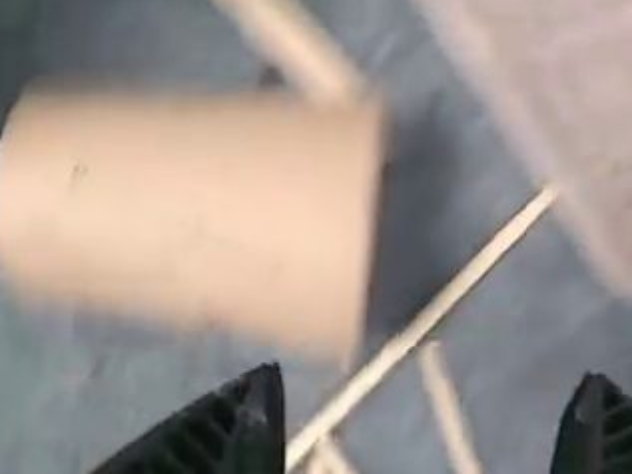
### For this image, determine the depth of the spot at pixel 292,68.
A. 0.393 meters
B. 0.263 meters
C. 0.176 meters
B

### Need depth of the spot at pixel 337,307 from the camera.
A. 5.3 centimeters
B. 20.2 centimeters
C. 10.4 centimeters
B

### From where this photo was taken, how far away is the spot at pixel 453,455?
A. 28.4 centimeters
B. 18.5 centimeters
A

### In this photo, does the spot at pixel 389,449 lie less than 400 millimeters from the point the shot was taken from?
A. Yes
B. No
A

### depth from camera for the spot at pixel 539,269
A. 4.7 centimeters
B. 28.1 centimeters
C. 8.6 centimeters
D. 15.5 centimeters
B

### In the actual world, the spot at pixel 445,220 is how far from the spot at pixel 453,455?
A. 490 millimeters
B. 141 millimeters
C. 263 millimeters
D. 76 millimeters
D

